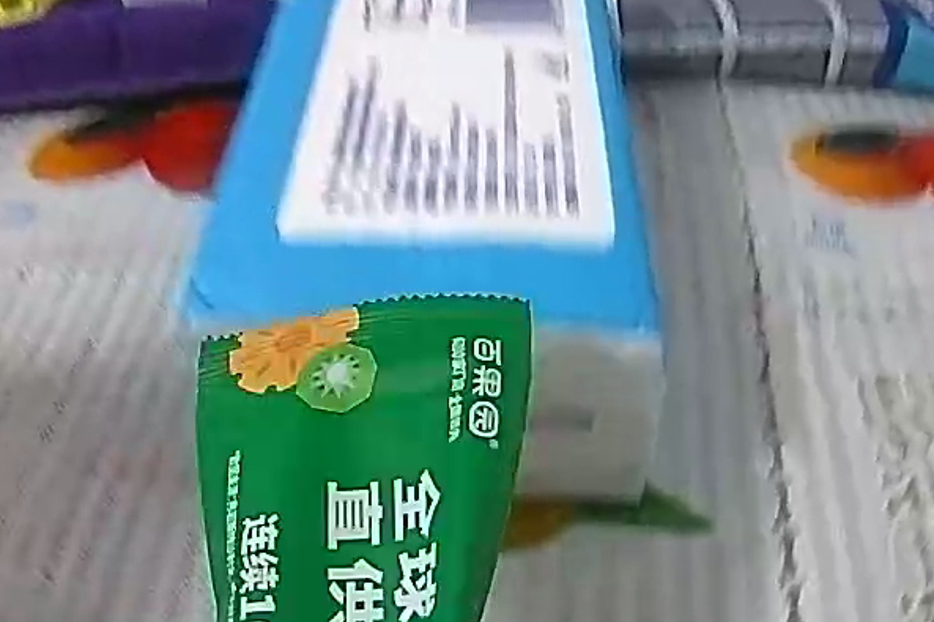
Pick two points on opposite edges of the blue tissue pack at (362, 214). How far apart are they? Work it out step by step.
Actual size ≈ 8.6 cm
Edge pixels: (205, 214), (643, 214)
Size in the image = 643 - 205 = 438 px
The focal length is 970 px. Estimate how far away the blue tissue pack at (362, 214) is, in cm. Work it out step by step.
Depth = focal length · actual size / size in the image = 970 · 8.6 / 438 = 19.0 cm
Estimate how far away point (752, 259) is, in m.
0.241
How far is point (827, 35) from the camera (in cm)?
27.0
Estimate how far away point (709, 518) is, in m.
0.197
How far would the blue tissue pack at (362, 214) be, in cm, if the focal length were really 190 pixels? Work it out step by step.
Depth = focal length · actual size / size in the image = 190 · 8.6 / 438 = 3.7 cm
